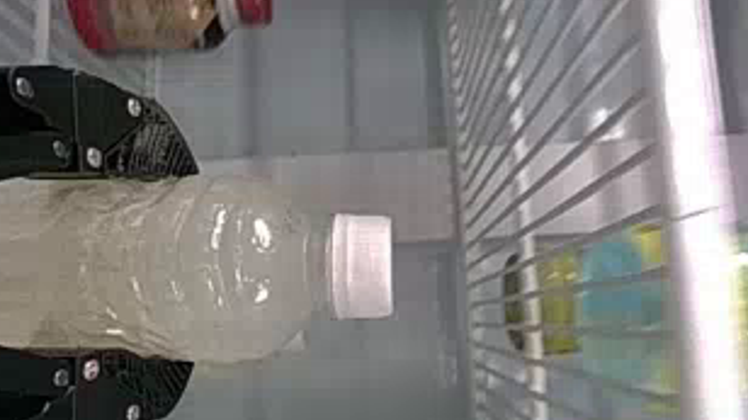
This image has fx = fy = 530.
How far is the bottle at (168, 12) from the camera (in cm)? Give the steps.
Actual size ≈ 13.0 cm
Endpoints: (71, 12), (270, 12)
Size in the image = 270 - 71 = 199 px
Depth = focal length * actual size / size in the image = 530 * 13.0 / 199 = 34.6 cm
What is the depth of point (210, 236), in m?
0.142
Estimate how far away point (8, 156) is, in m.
0.111
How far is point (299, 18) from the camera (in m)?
0.513
